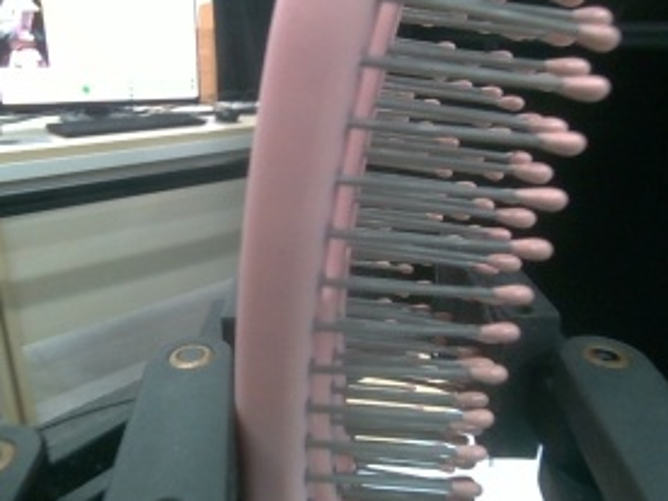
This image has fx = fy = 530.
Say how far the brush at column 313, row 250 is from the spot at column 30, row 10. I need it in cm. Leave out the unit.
165
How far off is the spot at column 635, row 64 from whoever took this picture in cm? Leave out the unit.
93
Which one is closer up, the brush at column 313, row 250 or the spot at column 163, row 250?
brush at column 313, row 250
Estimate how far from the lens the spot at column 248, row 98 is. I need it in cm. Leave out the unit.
206
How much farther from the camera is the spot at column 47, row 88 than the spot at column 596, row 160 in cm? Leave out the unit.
44
